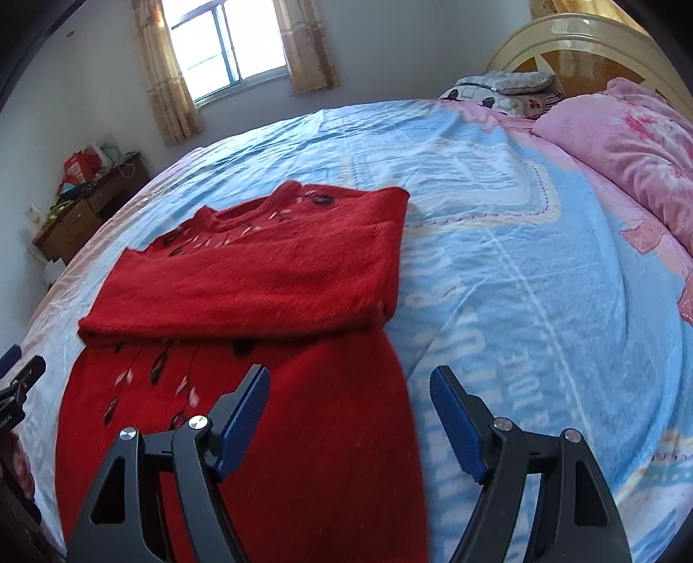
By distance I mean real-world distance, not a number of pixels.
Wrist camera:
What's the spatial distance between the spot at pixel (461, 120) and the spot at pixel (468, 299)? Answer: 64.7 cm.
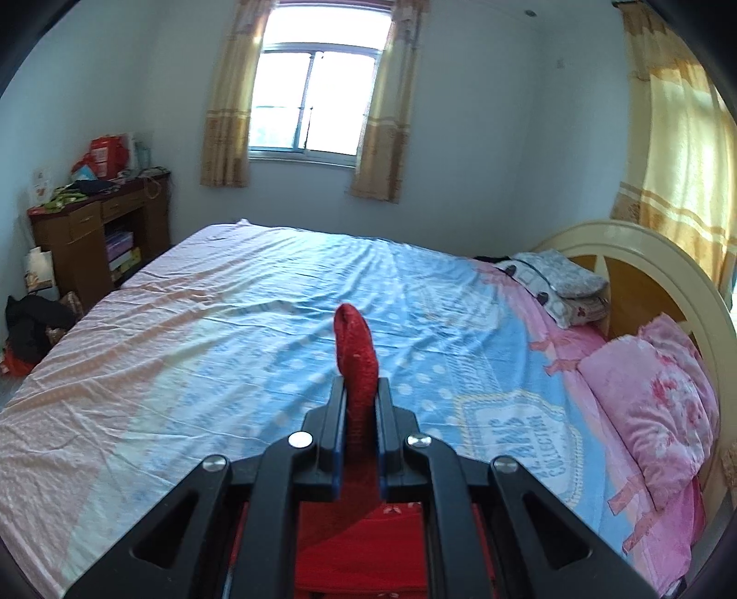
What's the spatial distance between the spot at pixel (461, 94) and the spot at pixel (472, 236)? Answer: 115.0 cm.
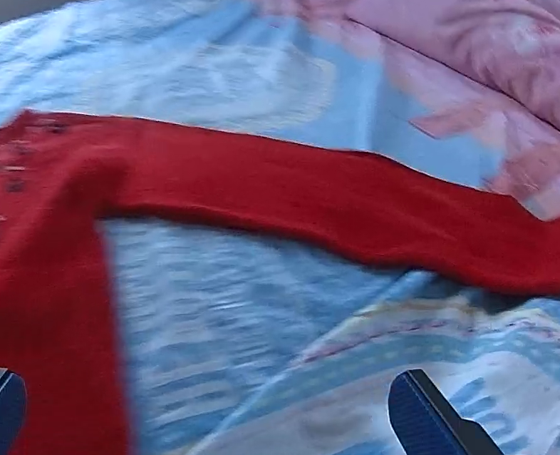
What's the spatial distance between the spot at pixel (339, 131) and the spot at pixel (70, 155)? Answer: 25.5 cm.
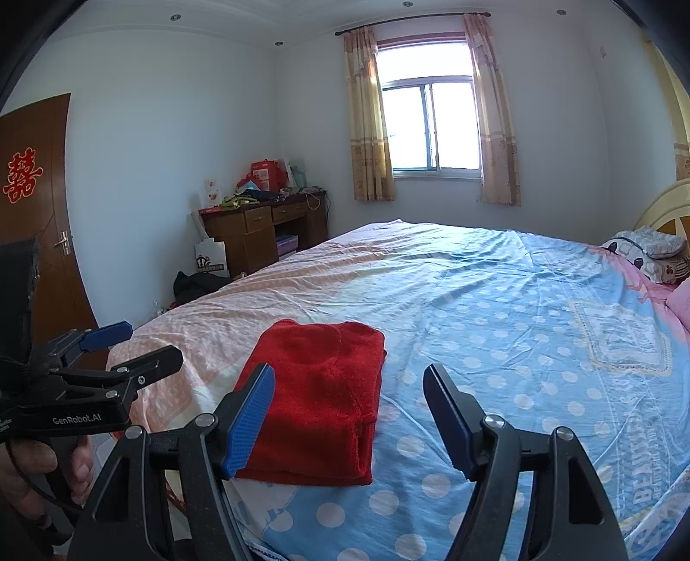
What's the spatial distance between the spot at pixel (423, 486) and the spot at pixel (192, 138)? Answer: 261.1 cm.
